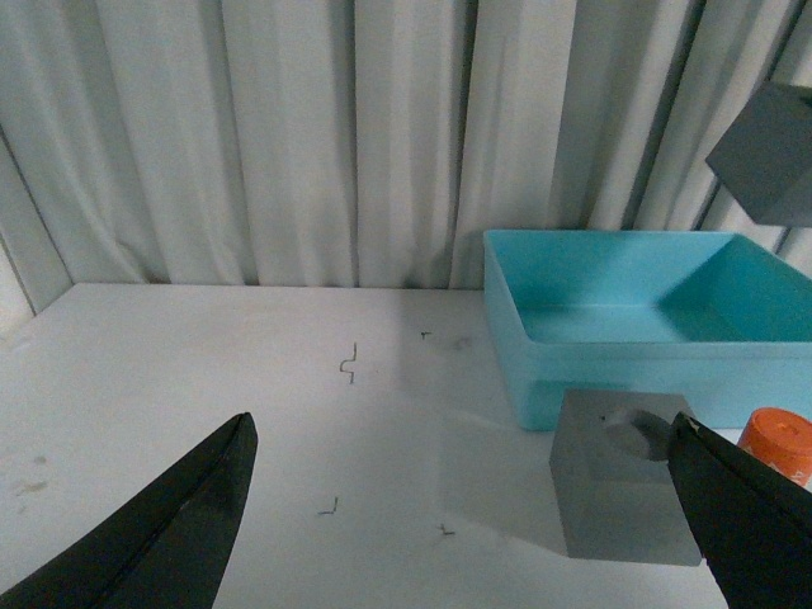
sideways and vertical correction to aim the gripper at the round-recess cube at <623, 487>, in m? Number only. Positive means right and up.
(0.126, -0.181)
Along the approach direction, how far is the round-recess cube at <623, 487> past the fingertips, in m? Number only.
0.138
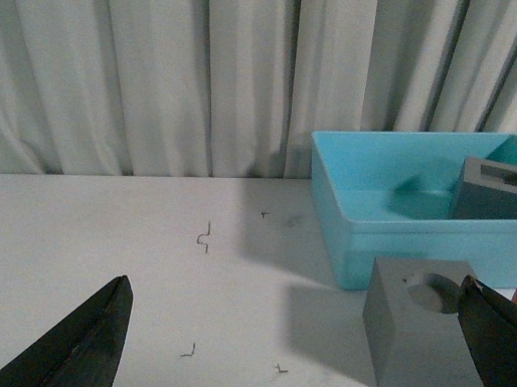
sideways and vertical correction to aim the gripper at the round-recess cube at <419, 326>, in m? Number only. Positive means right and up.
(0.125, -0.178)
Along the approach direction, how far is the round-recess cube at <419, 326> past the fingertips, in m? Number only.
0.144
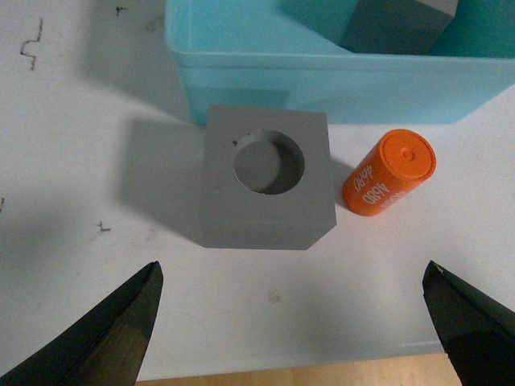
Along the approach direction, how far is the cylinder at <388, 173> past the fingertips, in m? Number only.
0.133
